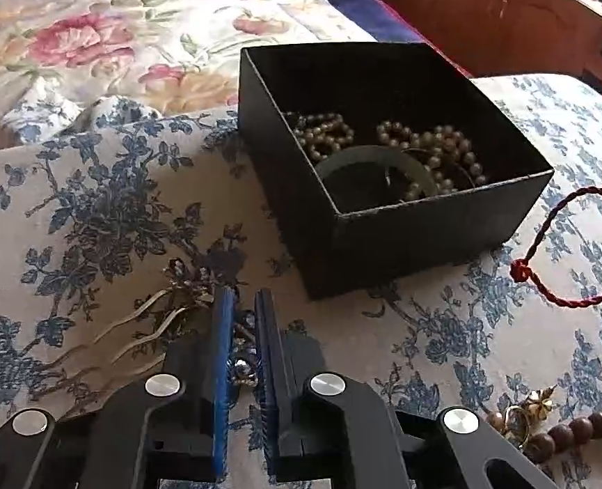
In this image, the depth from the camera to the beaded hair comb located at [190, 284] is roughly 18.5 cm.
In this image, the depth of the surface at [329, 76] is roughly 24.0 cm.
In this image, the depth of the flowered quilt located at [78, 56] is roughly 79.4 cm.
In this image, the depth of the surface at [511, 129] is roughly 20.3 cm.
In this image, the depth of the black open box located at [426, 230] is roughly 17.0 cm.
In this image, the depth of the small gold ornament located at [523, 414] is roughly 16.4 cm.
